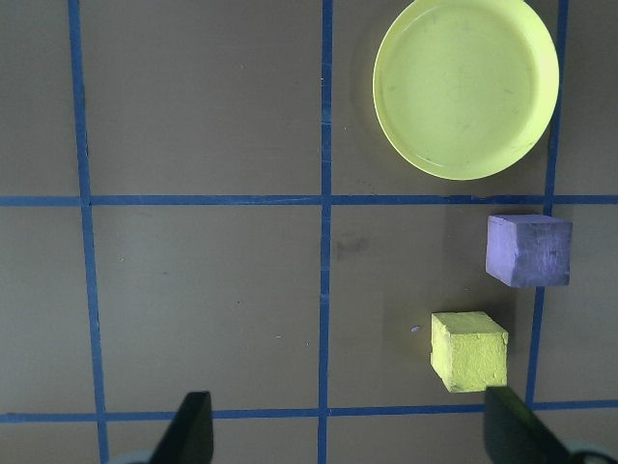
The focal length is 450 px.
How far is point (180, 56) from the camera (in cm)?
43.4
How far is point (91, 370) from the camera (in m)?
0.48
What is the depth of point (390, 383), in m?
0.50
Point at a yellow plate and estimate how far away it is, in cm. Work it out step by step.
Position in the image: (466, 68)
Opposite edges: (373, 89), (557, 89)
Span in the image = 557 − 373 = 184 px
True span ≈ 18.5 cm
Distance = focal length × true span ÷ span in the image = 450 × 18.5 ÷ 184 = 45.2 cm
